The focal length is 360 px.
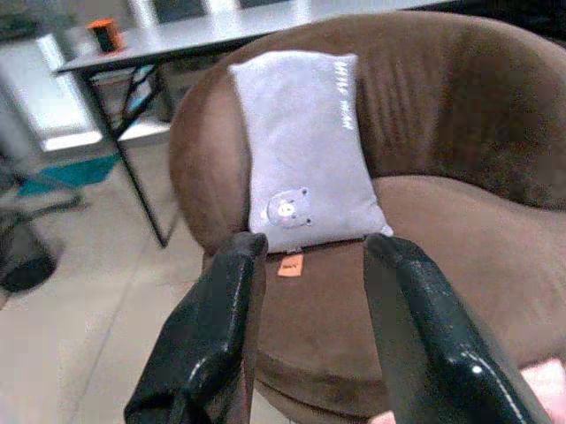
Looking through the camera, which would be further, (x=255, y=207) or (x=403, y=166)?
(x=403, y=166)

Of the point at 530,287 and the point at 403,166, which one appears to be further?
the point at 403,166

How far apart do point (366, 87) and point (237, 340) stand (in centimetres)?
85.9

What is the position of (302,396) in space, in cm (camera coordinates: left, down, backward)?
(-2.7, 32.7, -64.0)

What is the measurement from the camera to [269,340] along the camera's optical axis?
23.57 inches

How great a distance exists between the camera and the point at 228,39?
0.92m

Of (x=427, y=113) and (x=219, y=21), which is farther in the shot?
(x=219, y=21)

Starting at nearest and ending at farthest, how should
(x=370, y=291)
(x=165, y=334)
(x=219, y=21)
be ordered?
(x=165, y=334), (x=370, y=291), (x=219, y=21)

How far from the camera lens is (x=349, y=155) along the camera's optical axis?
26.74 inches

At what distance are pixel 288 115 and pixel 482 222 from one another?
0.43 metres

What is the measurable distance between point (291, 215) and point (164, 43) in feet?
2.28

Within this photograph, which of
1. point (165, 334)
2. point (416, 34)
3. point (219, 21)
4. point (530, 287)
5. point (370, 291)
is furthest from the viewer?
point (219, 21)

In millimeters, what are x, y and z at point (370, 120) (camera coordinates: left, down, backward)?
(-197, -217, -851)

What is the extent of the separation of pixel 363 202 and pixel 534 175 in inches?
14.29

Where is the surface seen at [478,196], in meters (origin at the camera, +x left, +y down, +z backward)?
(-0.413, -0.034, -0.777)

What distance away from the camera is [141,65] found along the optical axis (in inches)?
38.10

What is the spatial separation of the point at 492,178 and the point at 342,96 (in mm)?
386

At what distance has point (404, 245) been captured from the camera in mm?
84

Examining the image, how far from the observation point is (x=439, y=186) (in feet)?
2.71

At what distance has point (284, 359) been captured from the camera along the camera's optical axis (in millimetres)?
584

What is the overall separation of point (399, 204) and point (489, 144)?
0.23 metres

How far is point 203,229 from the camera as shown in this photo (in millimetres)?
711

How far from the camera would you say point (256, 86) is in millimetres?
706
